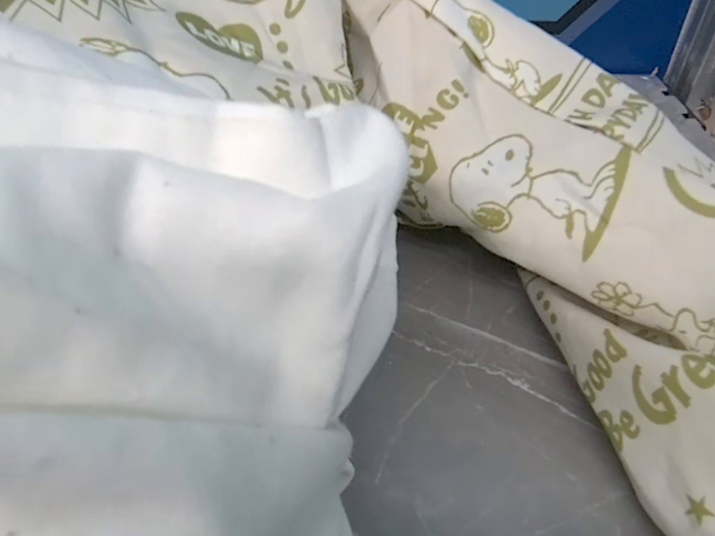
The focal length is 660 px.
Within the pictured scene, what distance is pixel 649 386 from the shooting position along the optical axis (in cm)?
20.4

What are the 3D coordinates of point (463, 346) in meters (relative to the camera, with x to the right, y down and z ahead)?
(0.040, 0.029, 0.258)

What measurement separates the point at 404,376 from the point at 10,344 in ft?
0.584

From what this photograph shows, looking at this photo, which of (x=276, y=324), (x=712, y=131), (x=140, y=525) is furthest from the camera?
(x=712, y=131)

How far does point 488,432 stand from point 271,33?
0.147m

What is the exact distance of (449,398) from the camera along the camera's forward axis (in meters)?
0.238

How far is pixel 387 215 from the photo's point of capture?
12.4 cm

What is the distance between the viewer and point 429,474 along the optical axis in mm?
215

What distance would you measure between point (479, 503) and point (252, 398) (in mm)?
125

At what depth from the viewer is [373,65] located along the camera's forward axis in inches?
10.08

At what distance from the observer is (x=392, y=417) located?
0.230 m

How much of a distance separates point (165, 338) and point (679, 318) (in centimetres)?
17.2

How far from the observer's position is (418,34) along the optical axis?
0.819 ft

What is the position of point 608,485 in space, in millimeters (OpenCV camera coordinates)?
(81, 67, 217)

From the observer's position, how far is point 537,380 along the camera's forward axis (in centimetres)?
24.7

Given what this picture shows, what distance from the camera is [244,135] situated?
0.116 metres

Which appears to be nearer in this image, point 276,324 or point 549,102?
point 276,324

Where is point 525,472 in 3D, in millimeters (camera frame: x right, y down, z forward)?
(55, 64, 219)

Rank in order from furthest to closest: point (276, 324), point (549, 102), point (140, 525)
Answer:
point (549, 102) → point (276, 324) → point (140, 525)

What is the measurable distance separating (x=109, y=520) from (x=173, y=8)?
0.537ft

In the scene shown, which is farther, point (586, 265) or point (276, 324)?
point (586, 265)

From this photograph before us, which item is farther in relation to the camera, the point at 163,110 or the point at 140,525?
the point at 163,110

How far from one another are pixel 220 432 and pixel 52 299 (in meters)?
0.032
